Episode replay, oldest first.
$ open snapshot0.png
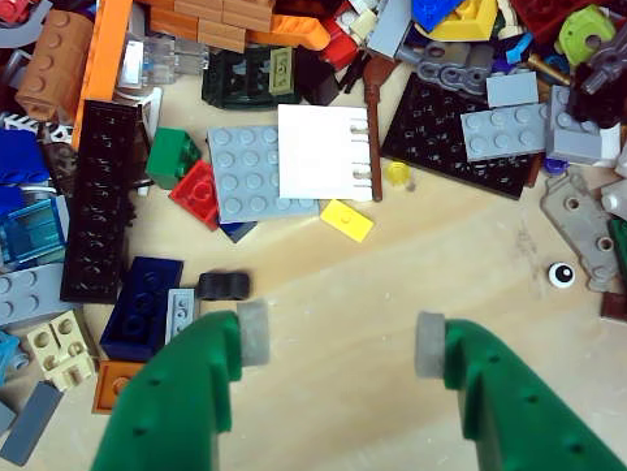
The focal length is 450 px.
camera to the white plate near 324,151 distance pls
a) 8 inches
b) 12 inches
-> a)
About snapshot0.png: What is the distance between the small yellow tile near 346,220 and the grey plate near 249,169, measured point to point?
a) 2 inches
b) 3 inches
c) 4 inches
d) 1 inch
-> a)
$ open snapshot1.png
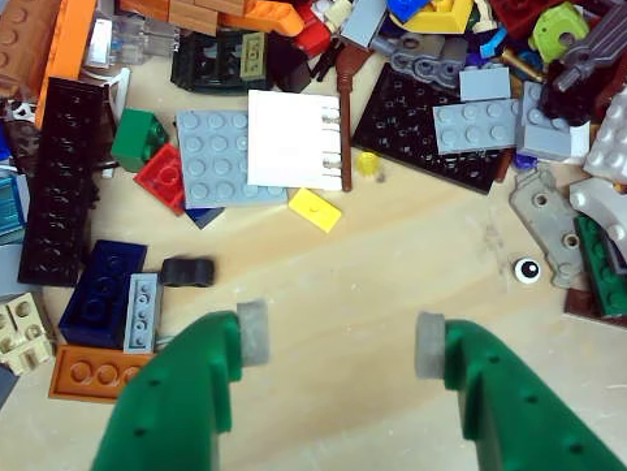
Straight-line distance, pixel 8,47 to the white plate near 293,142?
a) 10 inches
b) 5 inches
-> b)
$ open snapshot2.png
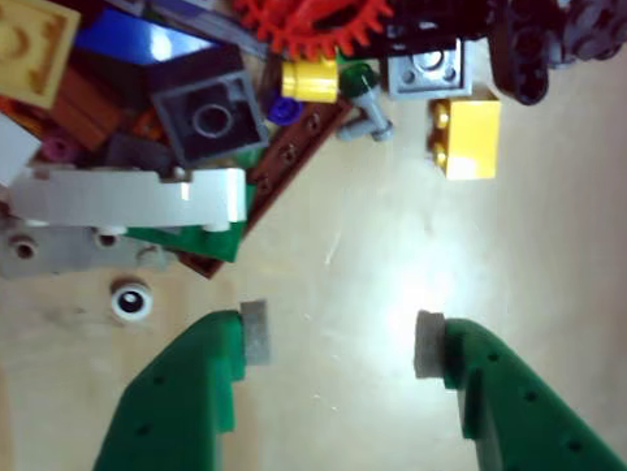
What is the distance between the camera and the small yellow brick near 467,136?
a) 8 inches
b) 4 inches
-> b)
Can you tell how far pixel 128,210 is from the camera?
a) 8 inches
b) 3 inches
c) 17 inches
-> b)
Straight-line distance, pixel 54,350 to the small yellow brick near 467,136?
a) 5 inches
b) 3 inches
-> a)
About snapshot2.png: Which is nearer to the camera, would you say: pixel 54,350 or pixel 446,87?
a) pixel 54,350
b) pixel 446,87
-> b)
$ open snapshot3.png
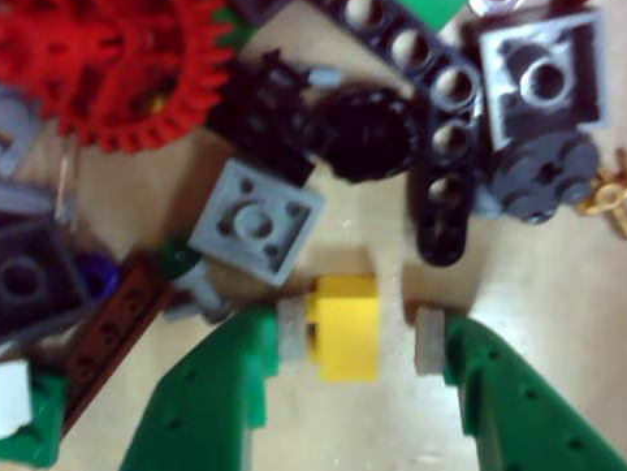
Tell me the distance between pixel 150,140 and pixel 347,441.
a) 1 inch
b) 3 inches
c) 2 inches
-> b)
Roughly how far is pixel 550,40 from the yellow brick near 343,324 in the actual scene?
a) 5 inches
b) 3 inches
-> b)
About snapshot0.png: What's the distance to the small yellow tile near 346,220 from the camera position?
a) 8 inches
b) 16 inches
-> a)
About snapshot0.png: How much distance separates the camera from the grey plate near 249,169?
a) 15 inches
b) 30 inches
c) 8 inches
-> c)
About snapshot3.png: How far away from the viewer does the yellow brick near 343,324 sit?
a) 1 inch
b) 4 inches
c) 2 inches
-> b)
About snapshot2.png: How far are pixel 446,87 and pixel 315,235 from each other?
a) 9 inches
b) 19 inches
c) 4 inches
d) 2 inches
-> d)
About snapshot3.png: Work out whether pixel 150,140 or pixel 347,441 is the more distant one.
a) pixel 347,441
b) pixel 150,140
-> a)
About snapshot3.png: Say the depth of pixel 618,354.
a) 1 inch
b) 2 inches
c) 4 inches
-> c)
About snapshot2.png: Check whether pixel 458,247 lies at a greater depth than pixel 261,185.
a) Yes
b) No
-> a)
